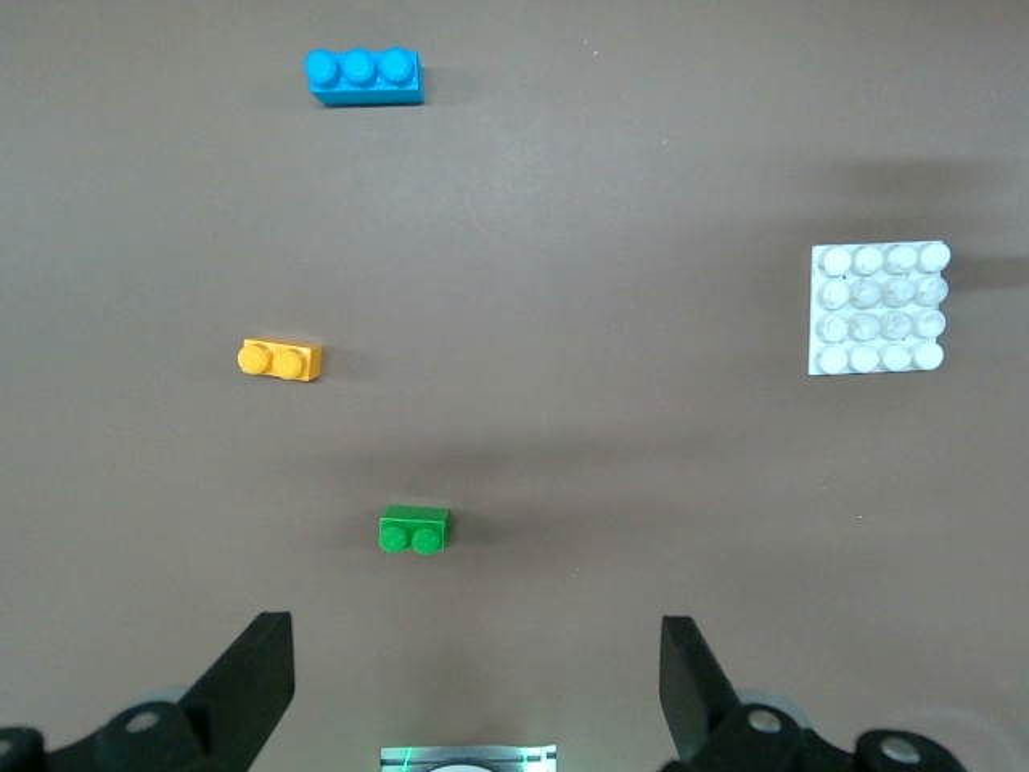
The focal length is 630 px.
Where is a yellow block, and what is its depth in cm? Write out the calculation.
Location: (286, 361)
Edge pixels: (238, 355), (320, 363)
Size in pixels = √((320 − 238)² + (363 − 355)²) = 82 px
Actual size ≈ 7.1 cm
Depth = focal length × actual size ÷ size in pixels = 630 × 7.1 ÷ 82 = 54.5 cm
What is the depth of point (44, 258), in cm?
59.2
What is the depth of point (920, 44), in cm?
57.5
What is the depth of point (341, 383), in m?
0.619
